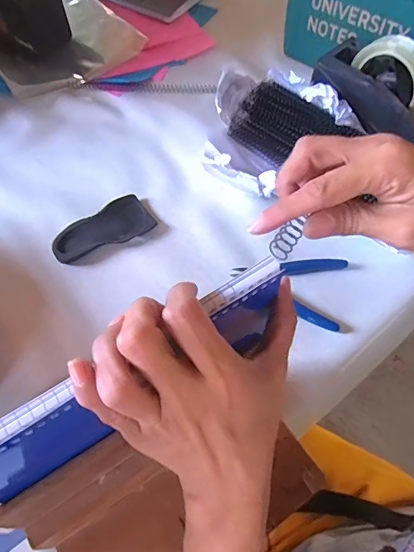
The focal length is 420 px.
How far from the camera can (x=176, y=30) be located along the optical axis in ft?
2.237

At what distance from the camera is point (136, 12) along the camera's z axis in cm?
70.1

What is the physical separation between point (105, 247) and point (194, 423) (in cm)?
31.7

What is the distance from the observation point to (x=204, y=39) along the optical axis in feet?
2.199

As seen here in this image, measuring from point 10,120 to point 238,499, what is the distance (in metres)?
0.580

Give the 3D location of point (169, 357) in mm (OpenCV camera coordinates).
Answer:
(-17, 37, 194)

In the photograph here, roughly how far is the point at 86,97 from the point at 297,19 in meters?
0.325

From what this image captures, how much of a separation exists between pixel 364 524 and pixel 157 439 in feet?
1.130

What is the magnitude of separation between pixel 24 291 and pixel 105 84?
0.345m

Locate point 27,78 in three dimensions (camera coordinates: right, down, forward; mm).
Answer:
(-302, -333, 686)

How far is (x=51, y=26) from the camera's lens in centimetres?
64.5

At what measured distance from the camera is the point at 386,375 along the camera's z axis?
3.959 ft

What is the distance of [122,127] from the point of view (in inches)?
23.13

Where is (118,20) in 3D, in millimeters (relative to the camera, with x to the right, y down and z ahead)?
(-144, -416, 664)

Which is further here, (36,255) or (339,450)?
(339,450)

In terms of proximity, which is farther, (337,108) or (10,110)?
(10,110)

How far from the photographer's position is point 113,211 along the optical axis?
19.69 inches

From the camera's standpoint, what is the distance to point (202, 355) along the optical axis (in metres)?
0.199

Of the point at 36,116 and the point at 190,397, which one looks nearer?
the point at 190,397

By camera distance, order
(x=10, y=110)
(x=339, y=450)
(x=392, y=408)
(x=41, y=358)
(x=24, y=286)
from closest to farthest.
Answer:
(x=41, y=358), (x=24, y=286), (x=339, y=450), (x=10, y=110), (x=392, y=408)

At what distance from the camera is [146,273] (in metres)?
0.476

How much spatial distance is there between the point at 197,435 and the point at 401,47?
475mm

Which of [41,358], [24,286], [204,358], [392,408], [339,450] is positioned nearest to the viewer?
[204,358]
